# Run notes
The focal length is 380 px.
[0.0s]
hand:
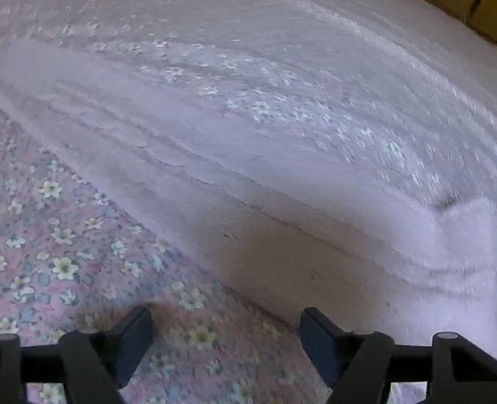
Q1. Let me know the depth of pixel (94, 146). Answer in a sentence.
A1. Relative to the camera, pixel (94, 146) sits at a depth of 21.3 centimetres.

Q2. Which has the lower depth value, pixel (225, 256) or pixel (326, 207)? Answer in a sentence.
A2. In this photo, of pixel (225, 256) and pixel (326, 207), the one closer to the camera is pixel (225, 256).

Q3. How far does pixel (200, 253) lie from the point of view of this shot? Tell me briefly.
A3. Measured from the camera, pixel (200, 253) is 18.9 centimetres away.

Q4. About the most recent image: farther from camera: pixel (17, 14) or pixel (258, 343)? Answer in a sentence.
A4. Comparing how far pixel (17, 14) and pixel (258, 343) are from the camera, the farther is pixel (17, 14).

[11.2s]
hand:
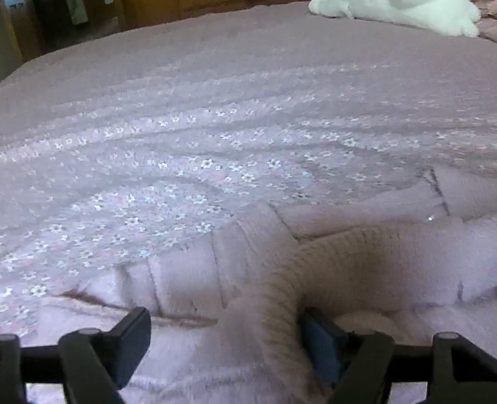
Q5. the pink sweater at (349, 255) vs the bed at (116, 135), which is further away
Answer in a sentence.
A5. Out of the pink sweater at (349, 255) and the bed at (116, 135), the one further from the camera is the bed.

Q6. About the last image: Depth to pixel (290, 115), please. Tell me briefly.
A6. The depth of pixel (290, 115) is 44.7 centimetres.

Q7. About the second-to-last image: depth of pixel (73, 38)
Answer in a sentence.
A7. From where the picture was taken, pixel (73, 38) is about 28.1 centimetres away.

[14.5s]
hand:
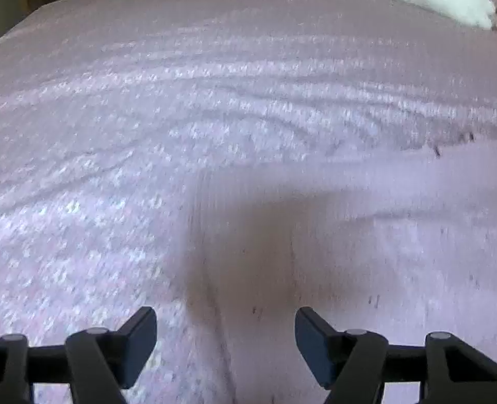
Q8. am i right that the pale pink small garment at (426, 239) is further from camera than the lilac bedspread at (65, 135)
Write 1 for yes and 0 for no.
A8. 0

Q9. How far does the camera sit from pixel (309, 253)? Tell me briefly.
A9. Looking through the camera, pixel (309, 253) is about 27.0 centimetres away.

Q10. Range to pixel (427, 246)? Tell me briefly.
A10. Pixel (427, 246) has a depth from the camera of 26.9 centimetres.

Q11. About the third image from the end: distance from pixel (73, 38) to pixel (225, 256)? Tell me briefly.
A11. The distance of pixel (73, 38) from pixel (225, 256) is about 23.3 centimetres.

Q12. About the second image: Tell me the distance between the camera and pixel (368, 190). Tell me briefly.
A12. Pixel (368, 190) has a depth from the camera of 32.0 centimetres.

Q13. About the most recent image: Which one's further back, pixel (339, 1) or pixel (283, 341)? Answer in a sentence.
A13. Ranking pixel (339, 1) and pixel (283, 341) by depth, the farther comes out as pixel (339, 1).

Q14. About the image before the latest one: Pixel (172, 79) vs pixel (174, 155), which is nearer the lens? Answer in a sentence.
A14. Of pixel (174, 155) and pixel (172, 79), the one nearer the lens is pixel (174, 155).

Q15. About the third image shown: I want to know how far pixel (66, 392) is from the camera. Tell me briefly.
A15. The picture puts pixel (66, 392) at a depth of 18.9 centimetres.

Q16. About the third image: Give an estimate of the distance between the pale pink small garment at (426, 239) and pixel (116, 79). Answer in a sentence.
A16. A string stretched from the pale pink small garment at (426, 239) to pixel (116, 79) would measure 44.4 centimetres.

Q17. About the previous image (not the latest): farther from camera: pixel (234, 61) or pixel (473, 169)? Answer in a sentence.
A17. Between pixel (234, 61) and pixel (473, 169), the greater distance from the camera belongs to pixel (234, 61).

